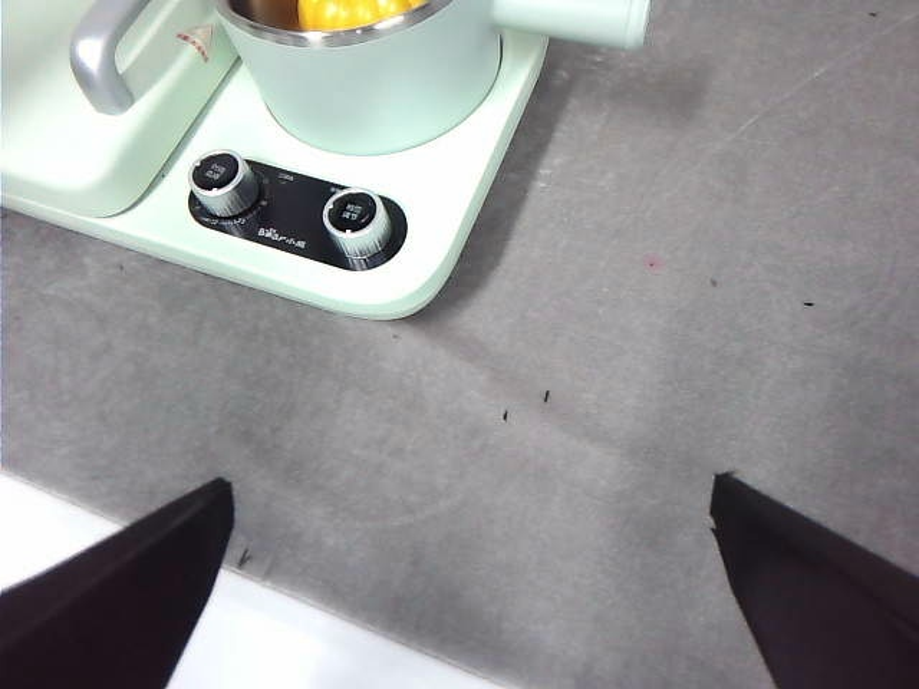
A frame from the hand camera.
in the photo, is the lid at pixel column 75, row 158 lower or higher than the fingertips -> higher
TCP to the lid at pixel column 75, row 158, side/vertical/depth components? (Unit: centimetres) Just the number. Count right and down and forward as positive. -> (-22.2, -3.6, +27.3)
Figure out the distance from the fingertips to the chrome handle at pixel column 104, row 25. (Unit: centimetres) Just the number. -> 36.5
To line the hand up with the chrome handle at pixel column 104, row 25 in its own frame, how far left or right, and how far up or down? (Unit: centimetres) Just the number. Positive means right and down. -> (-20.0, -10.6)
